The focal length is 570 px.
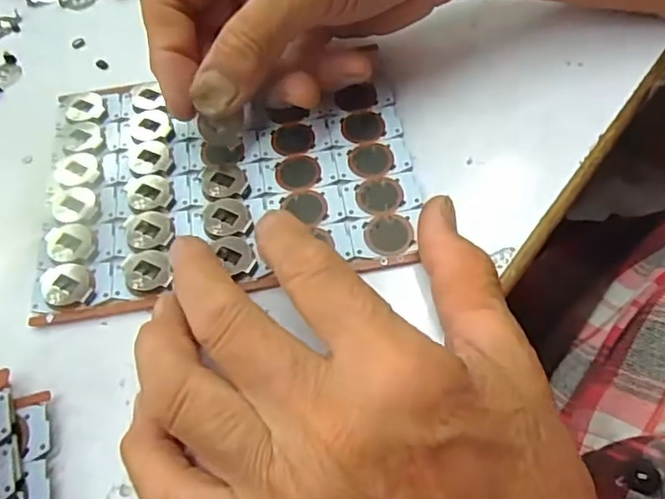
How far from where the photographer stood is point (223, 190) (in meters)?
0.228

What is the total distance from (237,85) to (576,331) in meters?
0.246

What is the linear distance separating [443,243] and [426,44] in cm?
12.4

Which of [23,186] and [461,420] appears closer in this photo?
[461,420]

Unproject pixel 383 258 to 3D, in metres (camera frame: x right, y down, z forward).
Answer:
(0.019, 0.003, 0.211)

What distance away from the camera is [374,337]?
15.2cm

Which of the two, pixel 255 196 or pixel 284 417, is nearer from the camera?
pixel 284 417

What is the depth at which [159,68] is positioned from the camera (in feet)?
0.721

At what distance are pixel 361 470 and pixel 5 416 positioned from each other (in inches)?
4.68

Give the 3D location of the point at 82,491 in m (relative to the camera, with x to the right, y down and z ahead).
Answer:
(-0.078, 0.076, 0.180)

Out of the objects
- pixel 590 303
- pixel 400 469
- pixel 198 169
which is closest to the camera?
pixel 400 469

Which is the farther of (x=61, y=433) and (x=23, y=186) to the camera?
(x=23, y=186)

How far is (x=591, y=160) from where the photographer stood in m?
0.230

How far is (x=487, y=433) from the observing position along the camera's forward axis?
0.491ft

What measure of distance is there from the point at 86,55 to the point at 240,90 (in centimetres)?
11.1

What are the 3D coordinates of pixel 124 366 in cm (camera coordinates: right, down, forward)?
(-7.3, 4.1, 20.1)

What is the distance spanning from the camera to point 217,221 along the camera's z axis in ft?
0.723

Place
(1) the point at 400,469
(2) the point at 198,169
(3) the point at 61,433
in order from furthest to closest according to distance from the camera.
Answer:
(2) the point at 198,169, (3) the point at 61,433, (1) the point at 400,469

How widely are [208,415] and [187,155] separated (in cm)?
12.7

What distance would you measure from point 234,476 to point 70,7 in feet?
0.876

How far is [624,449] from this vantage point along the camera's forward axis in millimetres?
211

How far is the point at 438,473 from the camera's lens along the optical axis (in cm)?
14.5

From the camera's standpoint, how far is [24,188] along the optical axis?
0.798 ft
